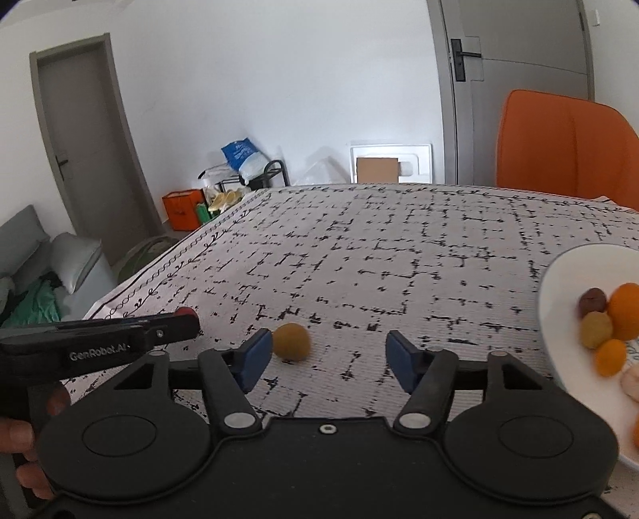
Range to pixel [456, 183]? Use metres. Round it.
approximately 1.5 m
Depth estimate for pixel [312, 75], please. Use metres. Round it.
approximately 1.5 m
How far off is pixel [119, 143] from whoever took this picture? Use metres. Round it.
approximately 1.9 m
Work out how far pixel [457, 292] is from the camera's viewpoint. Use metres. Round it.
approximately 0.2 m
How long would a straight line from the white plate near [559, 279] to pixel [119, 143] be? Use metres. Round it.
approximately 2.8 m
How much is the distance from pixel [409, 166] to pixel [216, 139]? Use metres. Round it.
approximately 1.4 m
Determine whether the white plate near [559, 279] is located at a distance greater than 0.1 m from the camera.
yes
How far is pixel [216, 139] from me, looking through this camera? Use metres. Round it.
approximately 1.9 m
